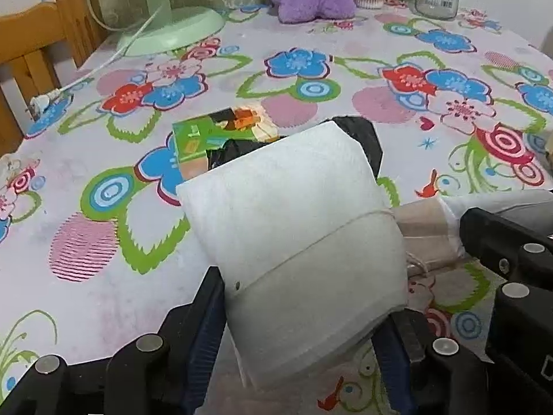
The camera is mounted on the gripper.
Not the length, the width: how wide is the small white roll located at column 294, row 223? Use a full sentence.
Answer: Side to side, the width of the small white roll located at column 294, row 223 is about 0.05 m.
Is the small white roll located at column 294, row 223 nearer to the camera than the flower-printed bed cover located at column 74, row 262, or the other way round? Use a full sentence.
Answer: The nearer to the camera, of the flower-printed bed cover located at column 74, row 262 and the small white roll located at column 294, row 223, is the small white roll.
